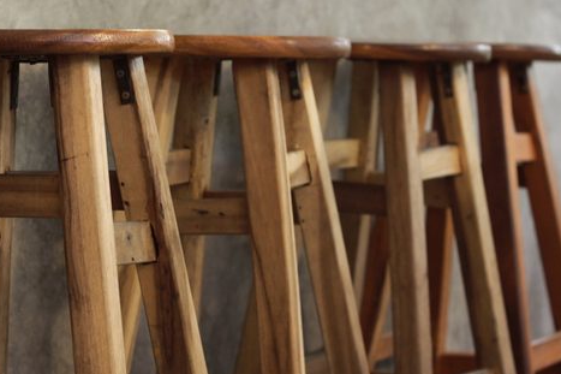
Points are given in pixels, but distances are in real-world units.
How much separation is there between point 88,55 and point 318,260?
2.93ft

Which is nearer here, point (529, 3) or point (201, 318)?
point (201, 318)

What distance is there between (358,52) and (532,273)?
2168 mm

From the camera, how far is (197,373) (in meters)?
2.84

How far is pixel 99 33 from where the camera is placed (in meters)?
2.52

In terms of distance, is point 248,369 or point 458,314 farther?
point 458,314

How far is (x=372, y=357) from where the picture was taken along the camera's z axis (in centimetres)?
440

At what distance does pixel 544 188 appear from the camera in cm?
446

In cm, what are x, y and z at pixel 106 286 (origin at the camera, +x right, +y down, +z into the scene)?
(-20, 12, 257)

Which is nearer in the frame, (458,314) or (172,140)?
(172,140)

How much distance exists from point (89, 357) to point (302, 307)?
1.86m

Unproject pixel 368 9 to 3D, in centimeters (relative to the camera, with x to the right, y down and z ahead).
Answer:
(18, -37, 460)

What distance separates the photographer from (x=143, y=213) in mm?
2822

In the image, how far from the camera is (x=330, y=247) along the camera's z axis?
3.34m

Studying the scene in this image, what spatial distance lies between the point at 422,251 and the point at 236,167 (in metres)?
0.55

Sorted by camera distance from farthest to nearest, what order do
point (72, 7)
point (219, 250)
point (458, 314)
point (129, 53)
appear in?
point (458, 314) → point (219, 250) → point (72, 7) → point (129, 53)

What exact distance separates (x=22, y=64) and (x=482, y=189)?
3.02 ft

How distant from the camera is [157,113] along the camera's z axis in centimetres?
339

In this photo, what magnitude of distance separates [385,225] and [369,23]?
0.43 m

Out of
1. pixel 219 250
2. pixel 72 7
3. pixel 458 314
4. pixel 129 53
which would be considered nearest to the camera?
pixel 129 53

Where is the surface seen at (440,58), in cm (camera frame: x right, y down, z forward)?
(27, -22, 370)

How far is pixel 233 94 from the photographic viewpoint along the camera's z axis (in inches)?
161

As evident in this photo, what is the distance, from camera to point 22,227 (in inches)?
137
